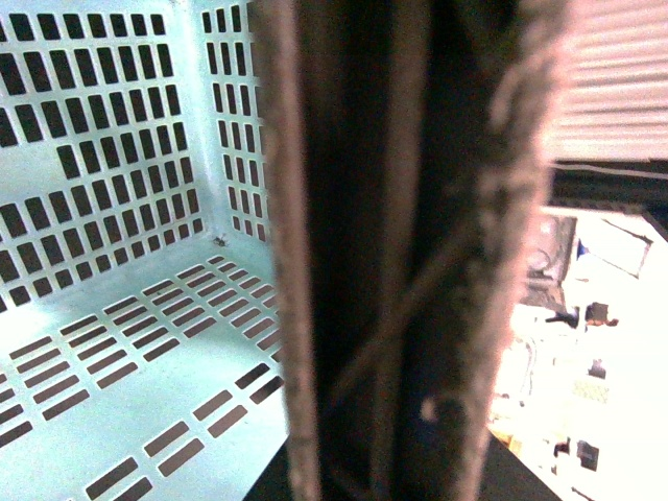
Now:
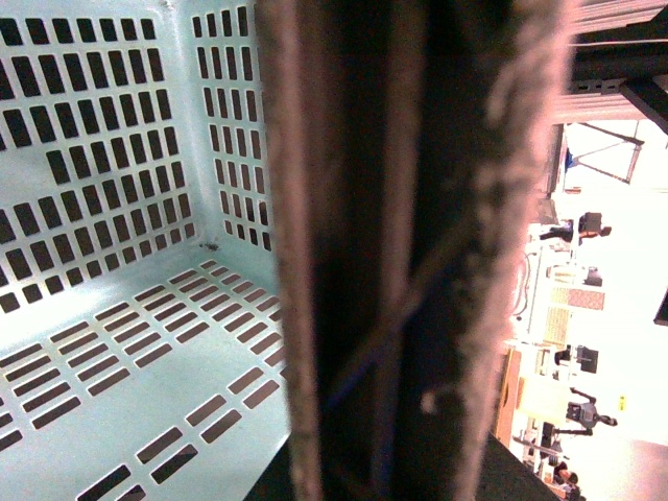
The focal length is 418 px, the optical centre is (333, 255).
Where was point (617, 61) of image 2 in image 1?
[640, 189]
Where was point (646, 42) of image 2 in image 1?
[667, 177]
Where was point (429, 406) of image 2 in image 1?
on the gripper
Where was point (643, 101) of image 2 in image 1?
[663, 228]
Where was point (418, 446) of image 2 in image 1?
on the gripper
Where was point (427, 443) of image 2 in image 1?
on the gripper
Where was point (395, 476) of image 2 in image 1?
on the gripper
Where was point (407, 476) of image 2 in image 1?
on the gripper
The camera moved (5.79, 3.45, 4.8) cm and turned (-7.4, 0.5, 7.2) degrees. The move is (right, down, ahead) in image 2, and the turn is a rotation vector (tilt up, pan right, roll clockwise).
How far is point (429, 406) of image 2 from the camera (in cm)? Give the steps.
In image 1: it moves with the camera, so can't triangulate
Estimated depth ≈ 5.9 cm
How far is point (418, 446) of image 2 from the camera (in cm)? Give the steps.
In image 1: it moves with the camera, so can't triangulate
Estimated depth ≈ 6.0 cm
